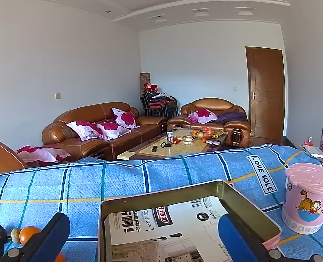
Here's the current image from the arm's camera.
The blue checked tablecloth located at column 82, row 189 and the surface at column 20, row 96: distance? 7.7 feet
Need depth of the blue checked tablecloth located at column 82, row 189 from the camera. 0.9 feet
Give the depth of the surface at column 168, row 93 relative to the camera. 14.3 feet
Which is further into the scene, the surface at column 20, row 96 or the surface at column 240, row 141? the surface at column 240, row 141
